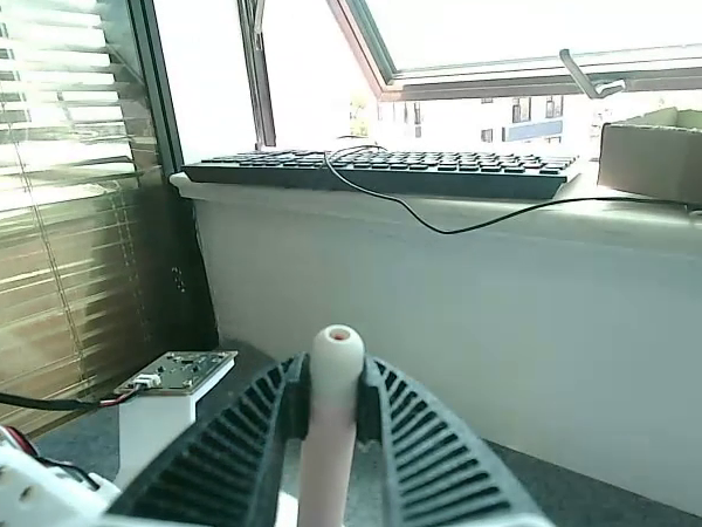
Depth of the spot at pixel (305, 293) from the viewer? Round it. approx. 67 cm
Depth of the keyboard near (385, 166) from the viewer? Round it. approx. 51 cm
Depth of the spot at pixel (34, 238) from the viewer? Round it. approx. 66 cm
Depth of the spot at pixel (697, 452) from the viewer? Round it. approx. 43 cm
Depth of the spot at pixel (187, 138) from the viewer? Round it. approx. 76 cm
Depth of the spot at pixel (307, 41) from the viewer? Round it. approx. 87 cm
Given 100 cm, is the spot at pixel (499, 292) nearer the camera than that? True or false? true
